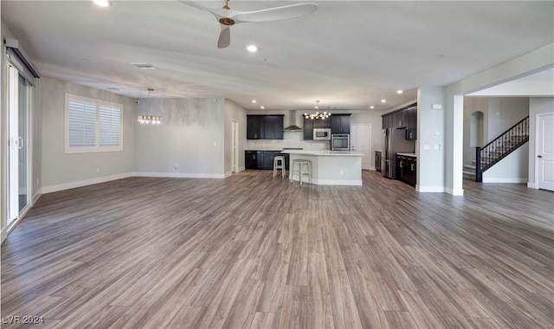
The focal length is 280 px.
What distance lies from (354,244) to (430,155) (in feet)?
16.4

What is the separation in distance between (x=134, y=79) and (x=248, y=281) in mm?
6011

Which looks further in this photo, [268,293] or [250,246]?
[250,246]

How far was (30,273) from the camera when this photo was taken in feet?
8.30

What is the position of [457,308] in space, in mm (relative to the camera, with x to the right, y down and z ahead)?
(1301, 1039, 2025)

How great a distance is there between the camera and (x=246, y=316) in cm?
192

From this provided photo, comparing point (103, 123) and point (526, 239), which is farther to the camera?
point (103, 123)

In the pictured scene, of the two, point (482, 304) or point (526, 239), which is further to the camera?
point (526, 239)

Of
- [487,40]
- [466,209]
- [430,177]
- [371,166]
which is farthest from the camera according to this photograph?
[371,166]

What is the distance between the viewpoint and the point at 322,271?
261 centimetres

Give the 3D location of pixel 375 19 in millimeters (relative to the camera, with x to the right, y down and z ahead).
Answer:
(1150, -1697, 3289)

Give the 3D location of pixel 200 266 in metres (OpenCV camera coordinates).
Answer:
(-0.74, 0.98, 2.71)

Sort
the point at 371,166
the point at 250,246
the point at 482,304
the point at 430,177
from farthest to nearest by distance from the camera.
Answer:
the point at 371,166 → the point at 430,177 → the point at 250,246 → the point at 482,304

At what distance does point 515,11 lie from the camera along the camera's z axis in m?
3.07

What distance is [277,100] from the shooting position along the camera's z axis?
968cm

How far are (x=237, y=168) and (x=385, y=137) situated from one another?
5788 mm

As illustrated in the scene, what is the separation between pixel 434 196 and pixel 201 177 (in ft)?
22.7

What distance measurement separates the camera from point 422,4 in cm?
294

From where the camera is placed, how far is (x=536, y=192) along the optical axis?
7.16 metres

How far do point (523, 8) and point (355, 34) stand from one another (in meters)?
1.75

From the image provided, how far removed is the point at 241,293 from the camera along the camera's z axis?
7.26 ft

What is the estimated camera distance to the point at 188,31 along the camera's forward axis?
3.75 m

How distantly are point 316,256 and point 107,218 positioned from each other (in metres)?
3.40
